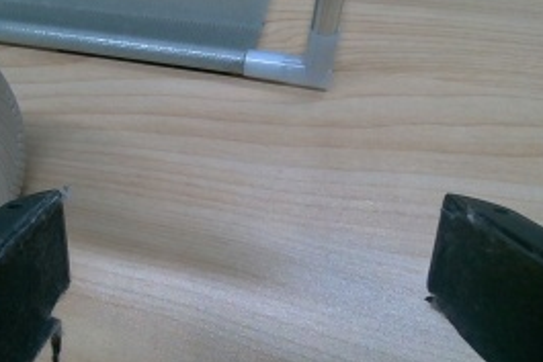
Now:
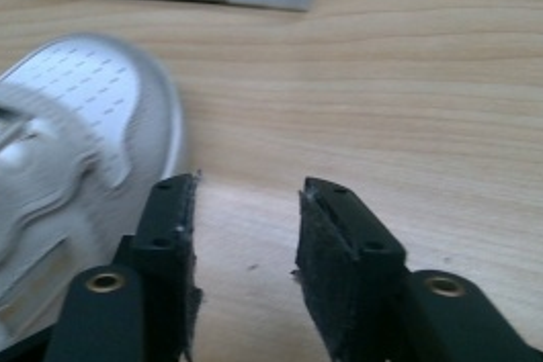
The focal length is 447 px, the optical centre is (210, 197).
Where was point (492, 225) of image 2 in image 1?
hidden
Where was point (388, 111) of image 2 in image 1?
[416, 210]
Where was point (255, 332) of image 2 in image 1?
out of view
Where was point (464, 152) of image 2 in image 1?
hidden
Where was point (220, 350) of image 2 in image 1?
out of view
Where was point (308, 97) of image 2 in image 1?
[330, 189]
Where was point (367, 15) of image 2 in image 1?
[389, 98]
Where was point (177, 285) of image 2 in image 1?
on the gripper
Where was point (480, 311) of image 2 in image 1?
on the gripper
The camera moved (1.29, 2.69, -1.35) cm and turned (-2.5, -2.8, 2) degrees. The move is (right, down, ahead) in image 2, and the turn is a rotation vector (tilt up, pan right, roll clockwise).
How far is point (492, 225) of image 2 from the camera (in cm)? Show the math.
Match in image 1: hidden, so can't triangulate
Estimated depth ≈ 13.8 cm
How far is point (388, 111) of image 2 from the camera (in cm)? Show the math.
Match in image 1: (416, 210)
Lens distortion: small
With the camera's turn undone = (416, 210) rotated by (2.5, 2.8, -2) degrees = (443, 183)
Shift in y = 183 - 111 = 72 px
Pixels from centre = 183 - 197 = -14 px
Depth = (focal length × move down - pixels from centre × move ahead) / shift = (447 × 2.69 - (-14) × (-1.35)) / 72 = (1202.43 - 18.9) / 72 = 1183.53 / 72 = 16.4 cm
